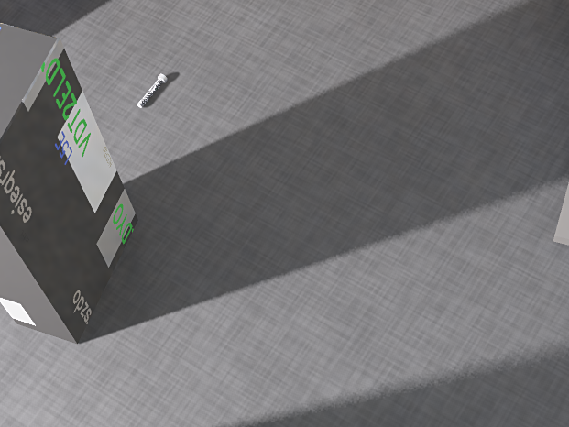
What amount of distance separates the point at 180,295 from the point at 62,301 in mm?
75

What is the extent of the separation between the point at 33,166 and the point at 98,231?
0.100 m

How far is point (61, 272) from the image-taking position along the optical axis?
0.614 meters

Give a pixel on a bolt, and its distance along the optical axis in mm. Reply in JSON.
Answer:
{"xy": [152, 90], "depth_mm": 739}

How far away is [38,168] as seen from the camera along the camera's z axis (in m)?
0.557

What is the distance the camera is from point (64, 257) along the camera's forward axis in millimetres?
612

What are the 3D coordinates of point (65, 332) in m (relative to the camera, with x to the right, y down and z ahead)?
(-0.124, 0.067, 0.648)

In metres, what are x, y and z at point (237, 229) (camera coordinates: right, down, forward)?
(-0.028, 0.010, 0.688)

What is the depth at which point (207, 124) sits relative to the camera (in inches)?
28.66

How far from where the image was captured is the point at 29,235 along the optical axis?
0.567 metres

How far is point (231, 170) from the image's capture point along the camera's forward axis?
0.709m

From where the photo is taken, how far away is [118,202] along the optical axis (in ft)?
2.171

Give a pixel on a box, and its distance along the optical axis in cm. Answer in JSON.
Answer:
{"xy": [26, 180], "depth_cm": 54.9}

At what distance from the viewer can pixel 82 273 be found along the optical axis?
641 millimetres
